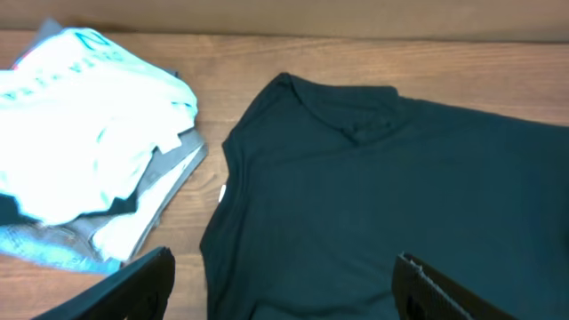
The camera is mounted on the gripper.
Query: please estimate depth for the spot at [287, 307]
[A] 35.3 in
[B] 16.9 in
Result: B
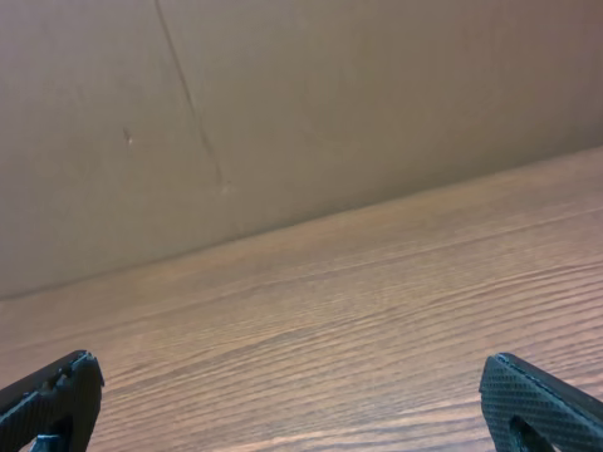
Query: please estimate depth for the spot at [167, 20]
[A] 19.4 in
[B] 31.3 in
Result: A
